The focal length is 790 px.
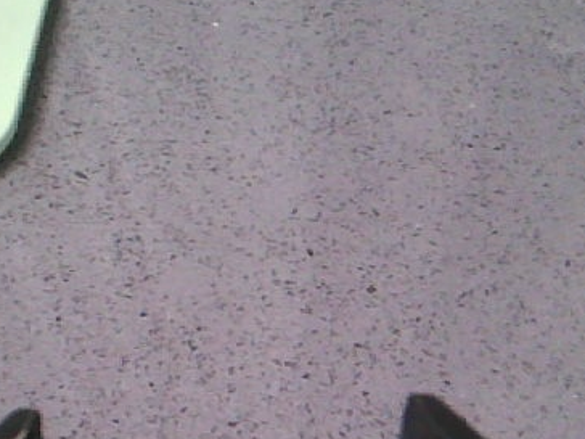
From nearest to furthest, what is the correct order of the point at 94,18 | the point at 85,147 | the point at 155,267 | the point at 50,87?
the point at 155,267 → the point at 85,147 → the point at 50,87 → the point at 94,18

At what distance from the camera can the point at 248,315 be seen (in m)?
0.280

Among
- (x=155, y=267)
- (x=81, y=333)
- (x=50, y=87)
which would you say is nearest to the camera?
(x=81, y=333)

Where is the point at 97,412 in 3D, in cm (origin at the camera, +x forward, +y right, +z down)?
(25.2, -6.4, 6.3)

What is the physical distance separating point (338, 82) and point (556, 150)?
9.7 centimetres

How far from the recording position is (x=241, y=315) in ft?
0.918

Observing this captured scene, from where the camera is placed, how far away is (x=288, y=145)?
0.336 metres

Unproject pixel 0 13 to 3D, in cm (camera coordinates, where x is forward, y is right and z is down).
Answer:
(38.0, -14.2, -10.0)

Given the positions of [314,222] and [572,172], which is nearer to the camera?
[314,222]

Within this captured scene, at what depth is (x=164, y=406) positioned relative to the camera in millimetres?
256

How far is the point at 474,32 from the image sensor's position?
39.0 cm

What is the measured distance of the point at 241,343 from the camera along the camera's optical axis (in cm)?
27.3

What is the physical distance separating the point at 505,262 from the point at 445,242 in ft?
0.073

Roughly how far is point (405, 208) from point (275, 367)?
8.9cm

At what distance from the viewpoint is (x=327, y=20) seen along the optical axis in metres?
0.392

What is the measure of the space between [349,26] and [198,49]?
0.243ft

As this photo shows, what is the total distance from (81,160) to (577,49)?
0.233 m

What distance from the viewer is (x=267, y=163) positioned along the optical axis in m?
0.328

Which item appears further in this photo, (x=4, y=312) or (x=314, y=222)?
(x=314, y=222)

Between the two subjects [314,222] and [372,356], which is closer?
[372,356]

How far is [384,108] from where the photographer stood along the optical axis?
35.4cm

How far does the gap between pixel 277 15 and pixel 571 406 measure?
0.743 feet

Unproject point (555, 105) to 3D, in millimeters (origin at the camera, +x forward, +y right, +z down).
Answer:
(360, 113, -49)
